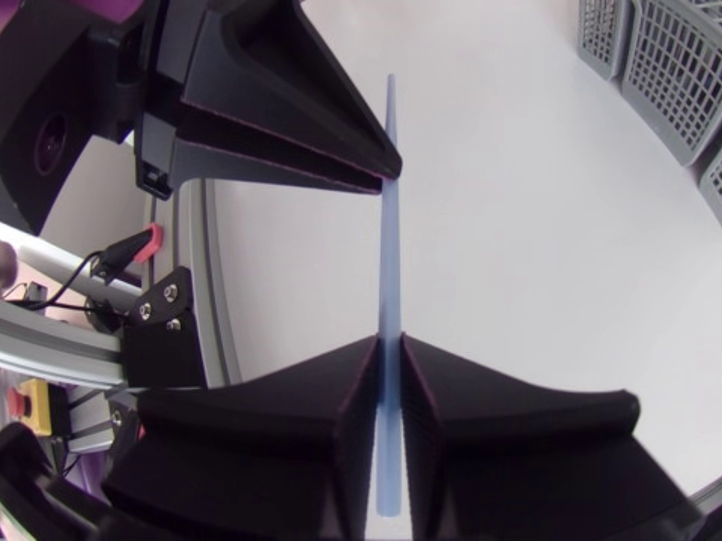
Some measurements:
The spot at column 491, row 95 is how far from the camera? Reply in plain English.
=> 24 cm from the camera.
How far is the spot at column 680, row 166 from where the picture was taken? Reply in plain English.
=> 16 cm, roughly.
Guess how far the spot at column 298, row 289 is from the lens. Reply in plain English.
=> I'd estimate 25 cm.
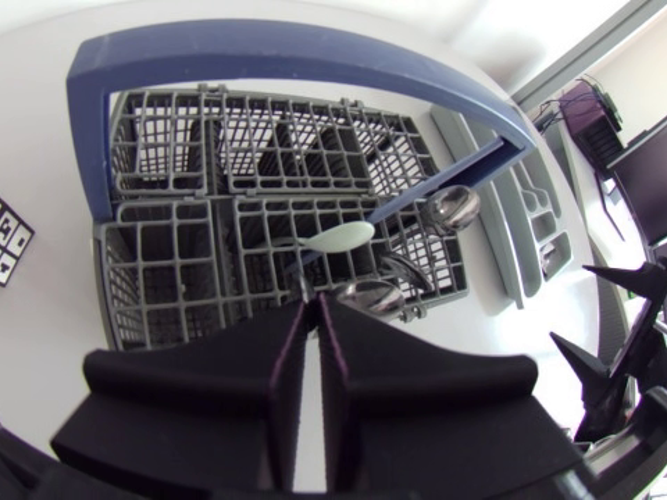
The spot at column 512, row 210 is how far from the camera? Reply in plain English.
=> 44 cm from the camera.
How far is the spot at column 64, row 122 from where the picture was taken? Reply in plain English.
=> 21 cm, roughly.
Guess how far the spot at column 91, row 243 is from the lens. Reply in plain English.
=> I'd estimate 20 cm.
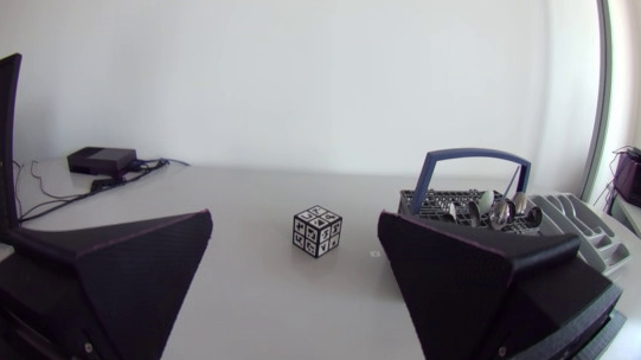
The spot at column 228, row 129 is how far from the camera? Reply in plain English.
=> 75 cm from the camera.
How far is the spot at column 344, row 323 from where the picture was taken? Reply in plain English.
=> 32 cm, roughly.
Guess how far the spot at column 125, row 211 is from the lens. Reply in plain English.
=> I'd estimate 48 cm.
